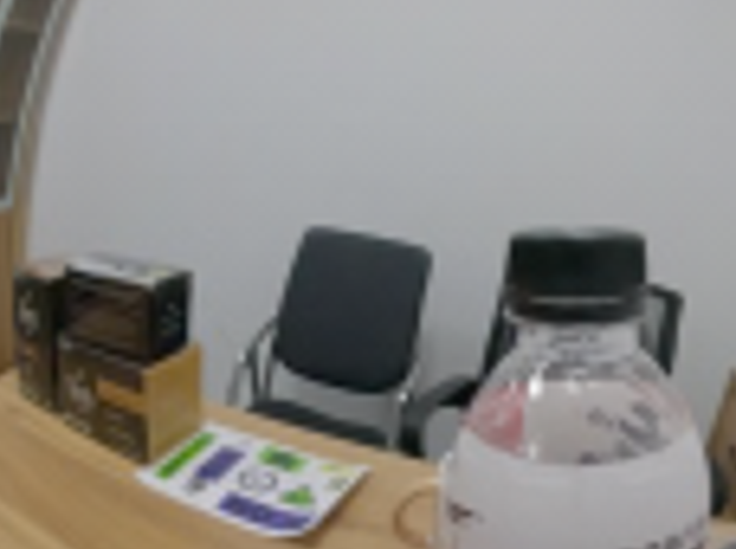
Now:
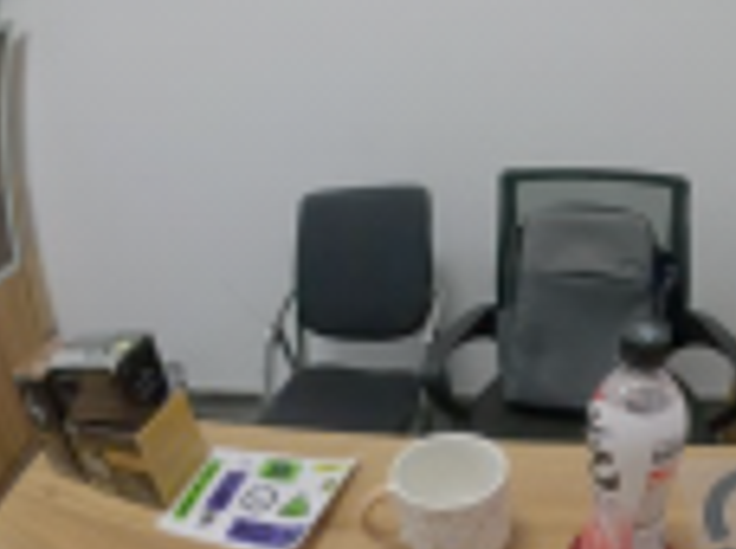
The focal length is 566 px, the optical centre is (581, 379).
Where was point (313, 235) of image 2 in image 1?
[308, 268]
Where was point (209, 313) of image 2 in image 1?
hidden
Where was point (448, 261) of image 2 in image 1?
[433, 331]
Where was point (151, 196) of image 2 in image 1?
[155, 185]
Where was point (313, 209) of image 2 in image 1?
[314, 243]
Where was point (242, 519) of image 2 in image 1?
[236, 495]
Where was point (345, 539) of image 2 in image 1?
[354, 538]
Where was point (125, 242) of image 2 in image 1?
[116, 223]
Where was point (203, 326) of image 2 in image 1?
hidden
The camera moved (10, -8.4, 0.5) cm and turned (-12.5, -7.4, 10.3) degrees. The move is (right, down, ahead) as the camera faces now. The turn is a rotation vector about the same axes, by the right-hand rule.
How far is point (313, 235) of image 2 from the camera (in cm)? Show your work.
Match in image 1: (308, 268)
Lens distortion: too large to triangulate
Estimated depth ~ 131.5 cm
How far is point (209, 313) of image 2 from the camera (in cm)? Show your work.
Match in image 1: hidden, so can't triangulate
Estimated depth ~ 167.2 cm
